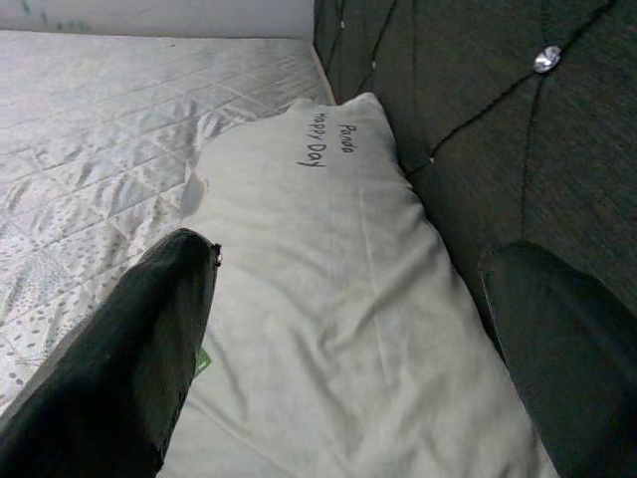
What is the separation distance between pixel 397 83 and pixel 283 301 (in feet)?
1.26

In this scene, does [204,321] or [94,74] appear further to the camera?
[94,74]

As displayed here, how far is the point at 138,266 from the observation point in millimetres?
76

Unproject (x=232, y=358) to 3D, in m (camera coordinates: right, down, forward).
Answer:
(-0.071, 0.099, 0.329)

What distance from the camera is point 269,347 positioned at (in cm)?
32.5

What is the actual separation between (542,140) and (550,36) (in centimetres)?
7.2

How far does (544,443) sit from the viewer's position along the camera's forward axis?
0.08 m

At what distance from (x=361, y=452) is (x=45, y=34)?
148.8 cm

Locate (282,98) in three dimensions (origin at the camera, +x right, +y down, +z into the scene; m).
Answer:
(-0.093, -0.339, 1.001)

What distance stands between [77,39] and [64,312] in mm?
1054

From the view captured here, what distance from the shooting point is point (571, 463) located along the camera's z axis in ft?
0.24

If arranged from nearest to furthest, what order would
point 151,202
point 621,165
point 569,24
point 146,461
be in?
point 146,461, point 621,165, point 569,24, point 151,202

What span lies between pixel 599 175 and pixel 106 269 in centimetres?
58.2

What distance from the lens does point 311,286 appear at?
35.3 cm

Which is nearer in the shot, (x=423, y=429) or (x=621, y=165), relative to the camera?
(x=621, y=165)

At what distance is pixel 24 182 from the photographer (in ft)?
2.32

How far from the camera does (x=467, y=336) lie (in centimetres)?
32.9

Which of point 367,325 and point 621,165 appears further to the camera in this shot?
point 367,325

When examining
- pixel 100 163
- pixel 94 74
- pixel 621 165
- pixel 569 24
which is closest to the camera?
pixel 621 165

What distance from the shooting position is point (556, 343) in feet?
0.24

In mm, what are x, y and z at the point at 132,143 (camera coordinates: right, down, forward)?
(-378, -186, 820)

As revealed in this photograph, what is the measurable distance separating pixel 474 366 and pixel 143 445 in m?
0.29

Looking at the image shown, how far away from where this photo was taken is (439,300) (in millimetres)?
353
